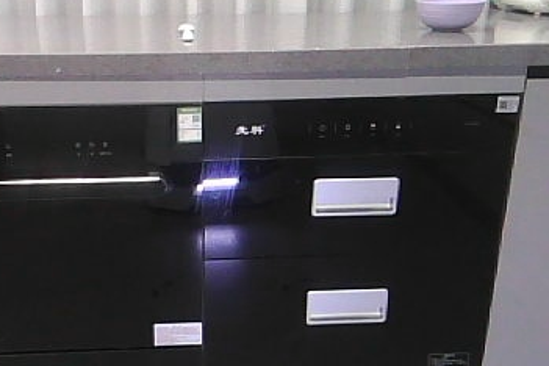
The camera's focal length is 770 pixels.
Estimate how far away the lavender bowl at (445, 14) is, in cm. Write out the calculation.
Real size ≈ 11.2 cm
Edges: (418, 14), (479, 14)
Size in pixels = 479 - 418 = 61 px
Distance = focal length × real size / size in pixels = 770 × 11.2 / 61 = 141.4 cm
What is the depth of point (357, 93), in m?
1.395
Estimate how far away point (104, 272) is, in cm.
150.1
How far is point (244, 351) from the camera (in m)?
1.595
